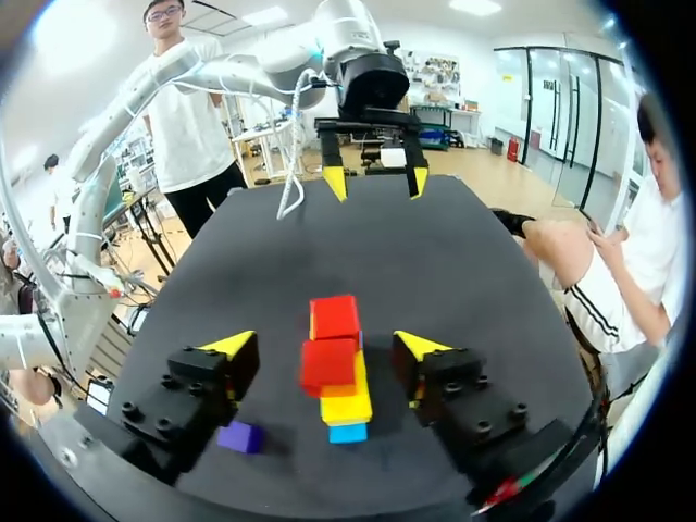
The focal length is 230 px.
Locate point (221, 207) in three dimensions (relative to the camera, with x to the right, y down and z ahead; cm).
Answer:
(-30.5, -12.5, 56.7)

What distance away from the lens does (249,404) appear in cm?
19.5

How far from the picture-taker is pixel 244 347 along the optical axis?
8.7 cm

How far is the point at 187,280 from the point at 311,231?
0.252 meters

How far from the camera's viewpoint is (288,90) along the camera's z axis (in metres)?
0.342

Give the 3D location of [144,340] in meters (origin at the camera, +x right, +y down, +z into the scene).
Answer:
(-0.302, 0.140, 0.253)

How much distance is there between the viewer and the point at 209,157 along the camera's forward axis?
73.5 centimetres

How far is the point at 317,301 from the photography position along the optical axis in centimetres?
15.2

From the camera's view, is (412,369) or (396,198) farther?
(396,198)

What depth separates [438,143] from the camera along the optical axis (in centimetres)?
339.6

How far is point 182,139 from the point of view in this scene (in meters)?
0.632

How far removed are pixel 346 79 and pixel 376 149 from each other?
126.68 inches

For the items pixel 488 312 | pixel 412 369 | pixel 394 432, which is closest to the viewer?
pixel 412 369

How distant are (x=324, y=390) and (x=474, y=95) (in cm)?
510.9

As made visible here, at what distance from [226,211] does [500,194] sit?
274.6 centimetres

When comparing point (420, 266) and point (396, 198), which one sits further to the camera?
point (396, 198)

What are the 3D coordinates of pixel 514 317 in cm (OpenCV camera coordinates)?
(24.5, 8.6, 23.0)

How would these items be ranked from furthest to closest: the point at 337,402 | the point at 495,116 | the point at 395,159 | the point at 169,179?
the point at 495,116 > the point at 395,159 > the point at 169,179 > the point at 337,402

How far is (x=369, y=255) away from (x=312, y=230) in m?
0.126

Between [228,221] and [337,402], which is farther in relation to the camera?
[228,221]

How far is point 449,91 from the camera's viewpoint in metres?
3.135

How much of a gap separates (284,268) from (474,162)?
3663 mm

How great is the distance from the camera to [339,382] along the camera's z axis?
10.9 centimetres
